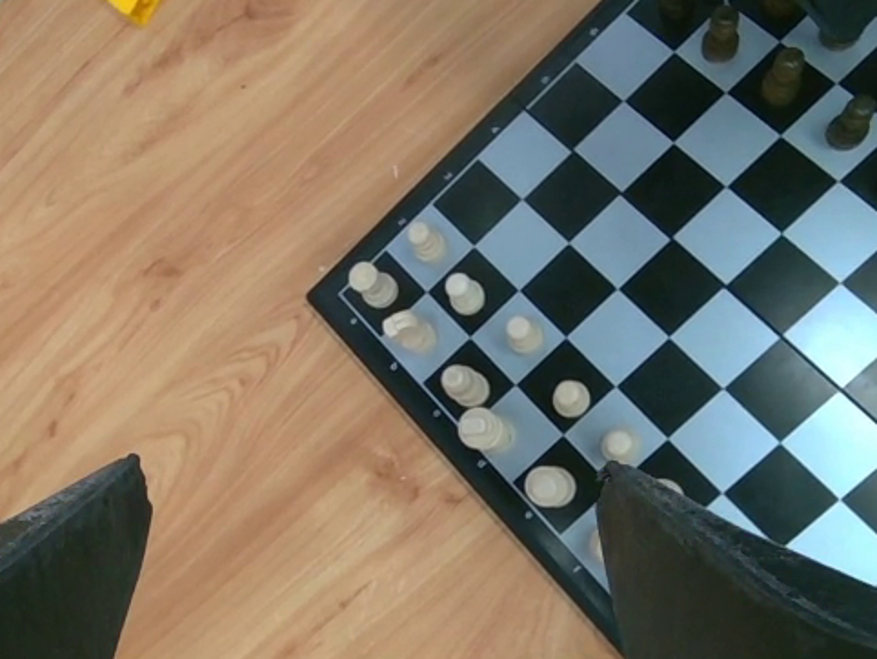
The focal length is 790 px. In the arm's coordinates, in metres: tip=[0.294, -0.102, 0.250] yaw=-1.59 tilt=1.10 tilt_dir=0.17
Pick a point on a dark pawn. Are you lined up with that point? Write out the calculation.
Dark pawn: at (850, 126)
Spot straight below the gripper: (531, 503)
Error right in the image ≈ 0.133 m
Error up in the image ≈ 0.155 m
Image right, in the arm's axes = (cos(yaw), sin(yaw)) = (cos(-1.59), sin(-1.59)) = (-0.019, -1.000)
Image up, in the arm's axes = (-sin(yaw), cos(yaw)) = (1.000, -0.019)
Move = error right * image right + error up * image up = 0.133 * (-0.019, -1.000) + 0.155 * (1.000, -0.019) = (0.152, -0.136) m
Target = tip + move = (0.294, -0.102) + (0.152, -0.136) = (0.446, -0.238) m
Length of the move = sqrt(0.152^2 + (-0.136)^2) = 0.204 m
Lined up (within 0.02 m)? 0.204 >= 0.02, so no
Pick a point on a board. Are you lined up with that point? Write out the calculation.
Board: at (866, 405)
Spot straight below the gripper: (531, 503)
Error right in the image ≈ 0.134 m
Error up in the image ≈ 0.042 m
Image right, in the arm's axes = (cos(yaw), sin(yaw)) = (cos(-1.59), sin(-1.59)) = (-0.019, -1.000)
Image up, in the arm's axes = (-sin(yaw), cos(yaw)) = (1.000, -0.019)
Move = error right * image right + error up * image up = 0.134 * (-0.019, -1.000) + 0.042 * (1.000, -0.019) = (0.039, -0.135) m
Target = tip + move = (0.294, -0.102) + (0.039, -0.135) = (0.333, -0.237) m
Length of the move = sqrt(0.039^2 + (-0.135)^2) = 0.141 m
Lined up (within 0.02 m)? 0.141 >= 0.02, so no
